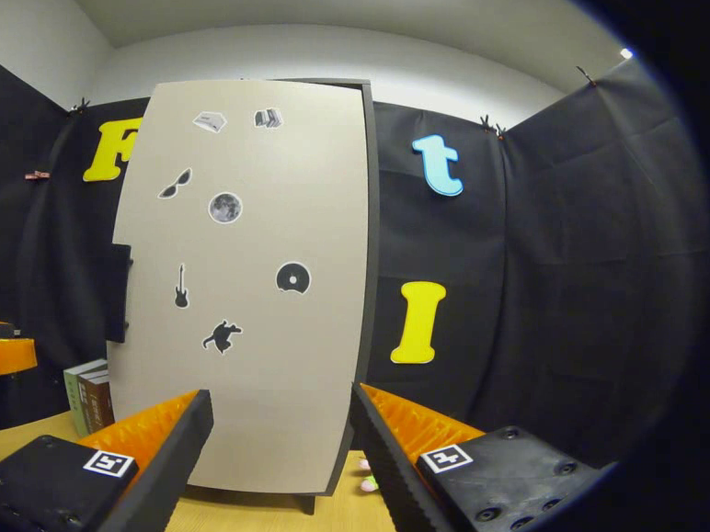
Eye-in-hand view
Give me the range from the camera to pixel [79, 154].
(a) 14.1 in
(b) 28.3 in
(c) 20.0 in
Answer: (b) 28.3 in
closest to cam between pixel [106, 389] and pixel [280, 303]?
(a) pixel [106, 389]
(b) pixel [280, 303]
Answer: (b) pixel [280, 303]
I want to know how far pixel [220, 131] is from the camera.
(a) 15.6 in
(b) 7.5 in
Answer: (a) 15.6 in
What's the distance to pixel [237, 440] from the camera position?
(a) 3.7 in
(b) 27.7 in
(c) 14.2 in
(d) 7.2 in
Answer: (c) 14.2 in
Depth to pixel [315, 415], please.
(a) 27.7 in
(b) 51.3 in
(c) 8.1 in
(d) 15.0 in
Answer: (d) 15.0 in
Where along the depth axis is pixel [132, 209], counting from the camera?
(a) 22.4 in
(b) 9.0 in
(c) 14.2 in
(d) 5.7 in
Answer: (c) 14.2 in
